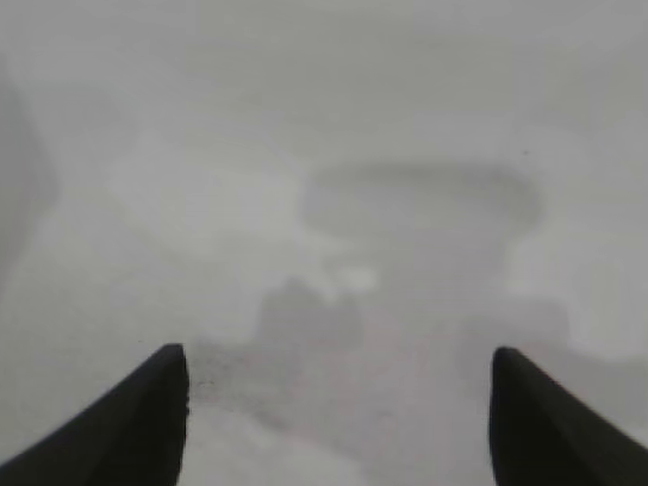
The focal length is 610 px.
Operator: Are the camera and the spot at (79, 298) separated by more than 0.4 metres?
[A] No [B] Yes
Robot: [A] No
